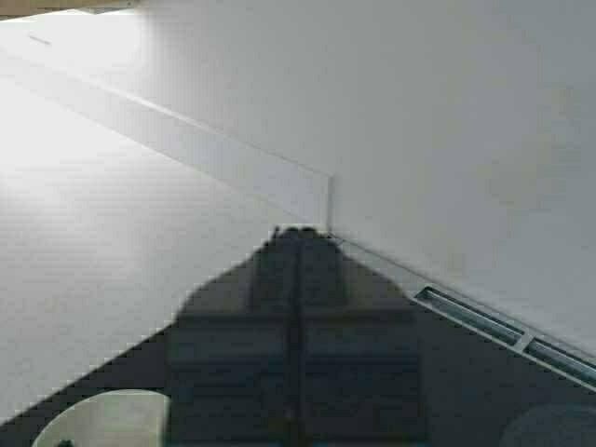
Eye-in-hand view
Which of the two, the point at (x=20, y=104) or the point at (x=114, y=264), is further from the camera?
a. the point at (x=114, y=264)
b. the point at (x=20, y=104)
b

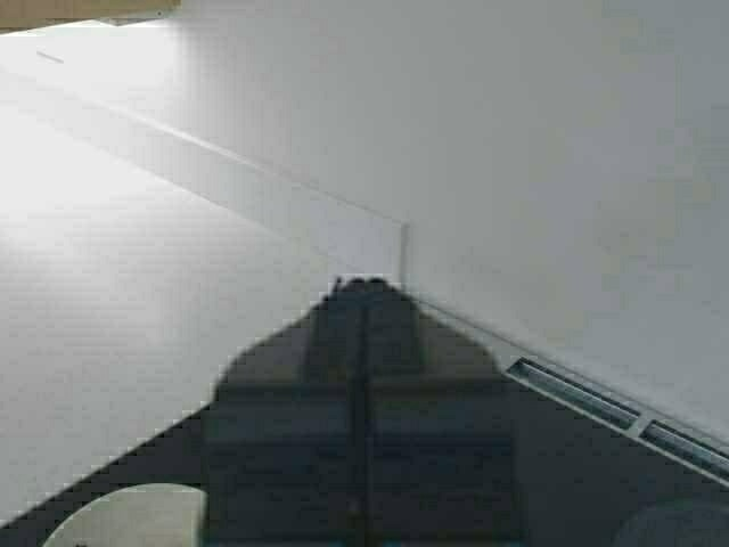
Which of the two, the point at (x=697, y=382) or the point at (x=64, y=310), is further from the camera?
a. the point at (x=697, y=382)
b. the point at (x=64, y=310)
b

